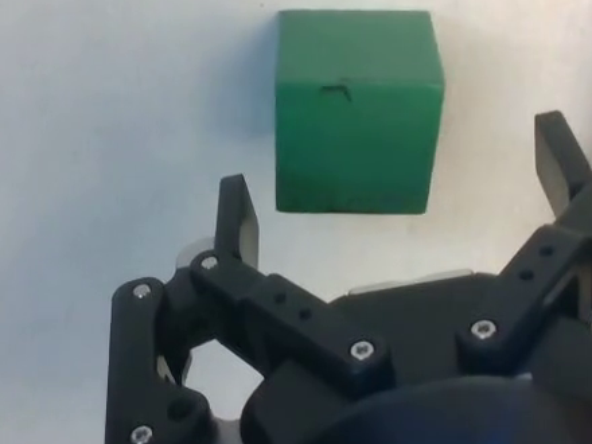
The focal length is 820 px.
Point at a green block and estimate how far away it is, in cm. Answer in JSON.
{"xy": [359, 90], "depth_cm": 24.0}
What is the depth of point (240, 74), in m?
0.291
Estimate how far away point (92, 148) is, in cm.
31.4
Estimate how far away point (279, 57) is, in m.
0.252
